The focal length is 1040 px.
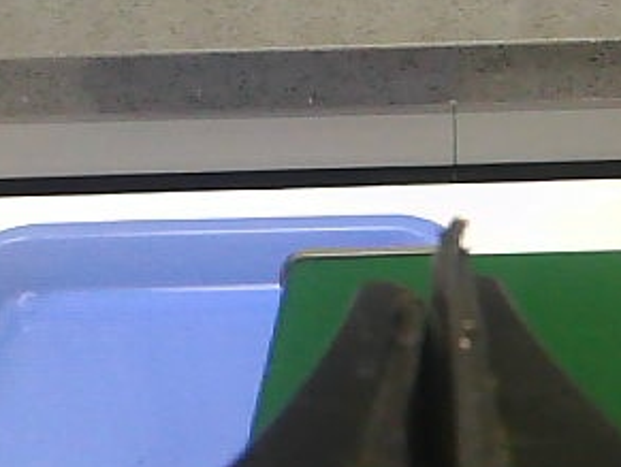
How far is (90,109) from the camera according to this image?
2.103ft

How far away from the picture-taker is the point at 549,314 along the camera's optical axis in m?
0.422

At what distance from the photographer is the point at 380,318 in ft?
0.351

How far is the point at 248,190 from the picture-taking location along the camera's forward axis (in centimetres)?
66.6

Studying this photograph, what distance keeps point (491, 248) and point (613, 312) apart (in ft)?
0.547

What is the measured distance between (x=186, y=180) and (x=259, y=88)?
8.6 cm

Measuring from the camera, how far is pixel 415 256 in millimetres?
462

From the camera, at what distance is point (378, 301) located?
0.111 m

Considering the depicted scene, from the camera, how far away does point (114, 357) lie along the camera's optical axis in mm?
531

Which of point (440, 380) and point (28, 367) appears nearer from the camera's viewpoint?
point (440, 380)

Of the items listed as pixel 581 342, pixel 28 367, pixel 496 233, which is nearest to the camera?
pixel 581 342

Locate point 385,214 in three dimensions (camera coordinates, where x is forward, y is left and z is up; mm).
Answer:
(624, -44, 11)

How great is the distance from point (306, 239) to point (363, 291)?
1.457 feet

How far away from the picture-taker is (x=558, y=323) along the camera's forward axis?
418 mm

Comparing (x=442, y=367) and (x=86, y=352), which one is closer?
(x=442, y=367)

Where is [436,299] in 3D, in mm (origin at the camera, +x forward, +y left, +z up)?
(115, -14, -7)

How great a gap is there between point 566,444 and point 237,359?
17.43 inches

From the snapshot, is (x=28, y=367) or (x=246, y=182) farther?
(x=246, y=182)

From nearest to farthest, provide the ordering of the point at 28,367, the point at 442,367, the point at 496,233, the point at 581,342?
the point at 442,367 → the point at 581,342 → the point at 28,367 → the point at 496,233

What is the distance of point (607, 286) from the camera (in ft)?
1.420

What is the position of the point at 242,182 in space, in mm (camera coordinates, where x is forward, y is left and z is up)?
(668, 43, 32)

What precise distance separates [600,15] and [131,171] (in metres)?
0.306

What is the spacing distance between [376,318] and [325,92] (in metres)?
0.519
